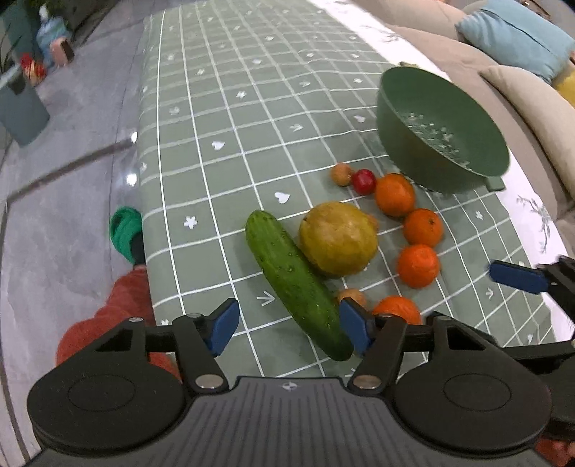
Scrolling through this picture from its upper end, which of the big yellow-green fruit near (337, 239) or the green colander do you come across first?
the green colander
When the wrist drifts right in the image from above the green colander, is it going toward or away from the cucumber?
away from
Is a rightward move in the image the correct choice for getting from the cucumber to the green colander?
yes
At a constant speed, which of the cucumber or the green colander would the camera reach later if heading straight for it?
the green colander
